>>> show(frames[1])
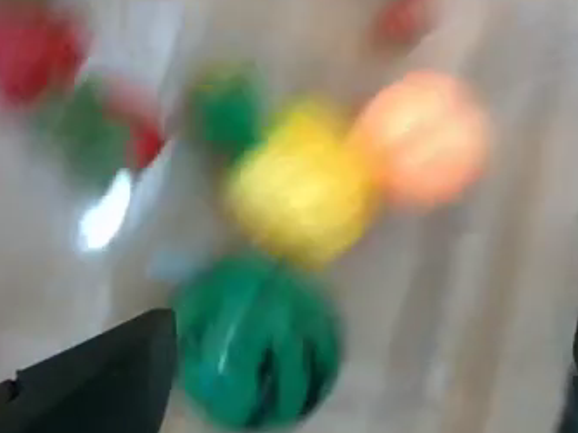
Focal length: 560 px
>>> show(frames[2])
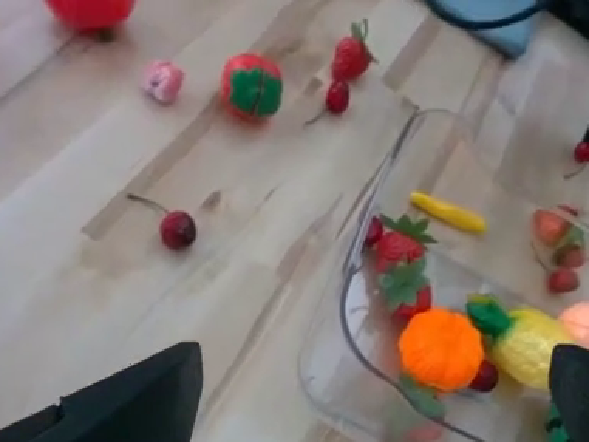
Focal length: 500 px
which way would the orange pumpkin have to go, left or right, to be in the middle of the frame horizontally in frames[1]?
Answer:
left
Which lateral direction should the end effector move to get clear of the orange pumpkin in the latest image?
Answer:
left
